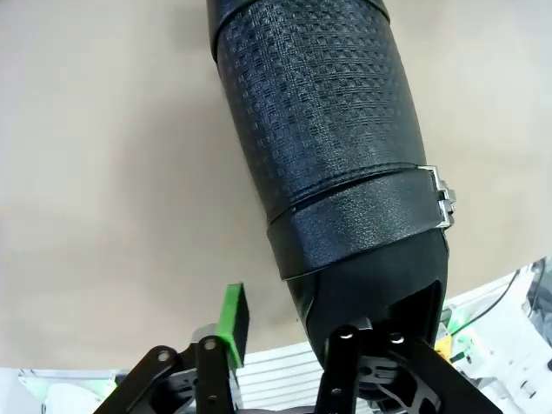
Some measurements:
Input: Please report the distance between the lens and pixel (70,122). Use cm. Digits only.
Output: 14.0
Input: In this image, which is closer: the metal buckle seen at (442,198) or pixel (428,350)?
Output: pixel (428,350)
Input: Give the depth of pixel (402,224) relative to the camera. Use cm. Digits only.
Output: 10.0
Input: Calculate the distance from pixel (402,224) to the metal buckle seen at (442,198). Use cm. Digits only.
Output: 2.6
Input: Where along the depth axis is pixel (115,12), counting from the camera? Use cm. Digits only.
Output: 12.1
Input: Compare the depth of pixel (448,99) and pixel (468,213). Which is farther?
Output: pixel (468,213)
